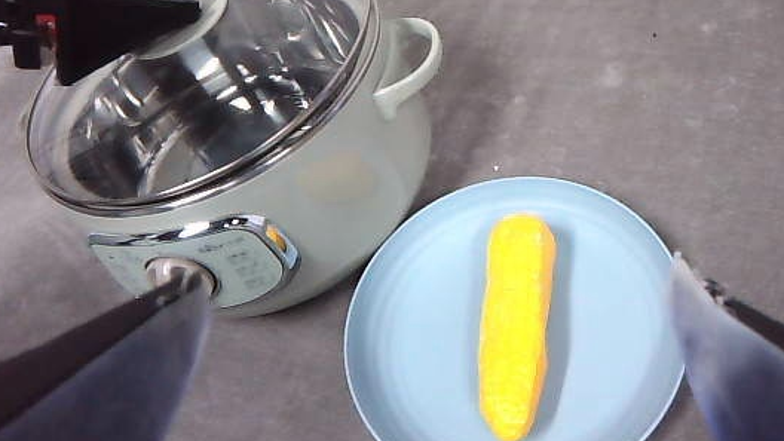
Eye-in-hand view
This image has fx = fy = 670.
**In the left-right direction, how far is the plate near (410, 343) from the fingers?**
Left by 2 cm

**If the end effector should aim straight at the corn, what in-plane move is needed?**
Right by 4 cm, then down by 15 cm

**So is the lid left of the fingers, or right of them?**
Left

**In the wrist image, what vertical offset does the plate have from the end effector's pointing axis?**
Down by 18 cm

**What is the remaining forward travel for the fingers to reach the corn?**
18 cm

**Please estimate how far the lid lies ahead of the gripper tips along its pointing axis.**
39 cm

